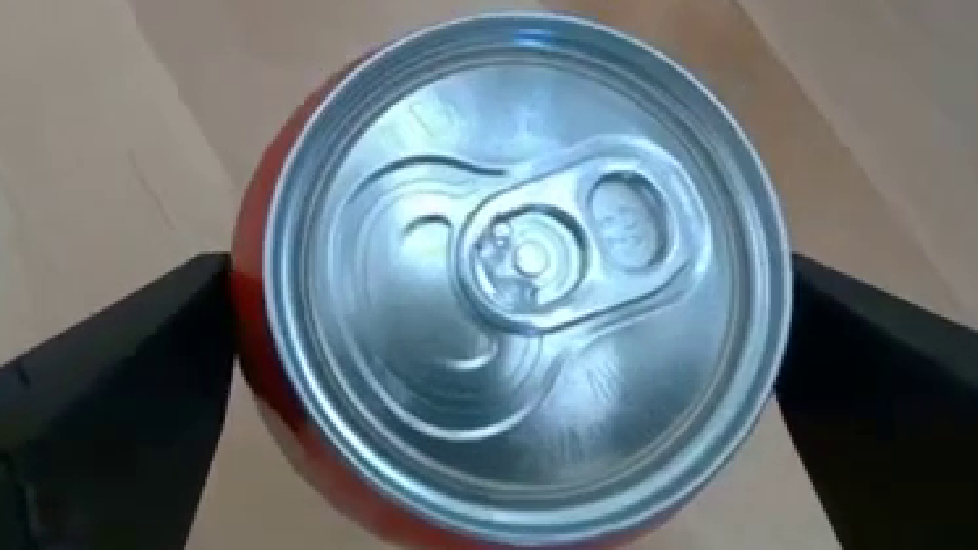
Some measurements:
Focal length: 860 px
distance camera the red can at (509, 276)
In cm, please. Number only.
9
